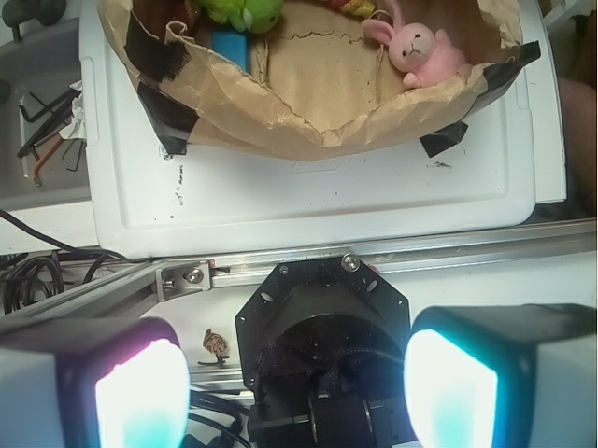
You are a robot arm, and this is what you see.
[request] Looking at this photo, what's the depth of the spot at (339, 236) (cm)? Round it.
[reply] 29
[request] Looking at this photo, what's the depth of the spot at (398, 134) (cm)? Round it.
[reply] 17
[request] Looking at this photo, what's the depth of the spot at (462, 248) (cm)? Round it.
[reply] 29
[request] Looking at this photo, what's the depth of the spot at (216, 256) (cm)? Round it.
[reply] 30
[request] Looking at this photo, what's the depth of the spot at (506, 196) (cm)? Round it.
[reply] 29
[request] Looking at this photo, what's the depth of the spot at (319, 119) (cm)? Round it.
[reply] 28
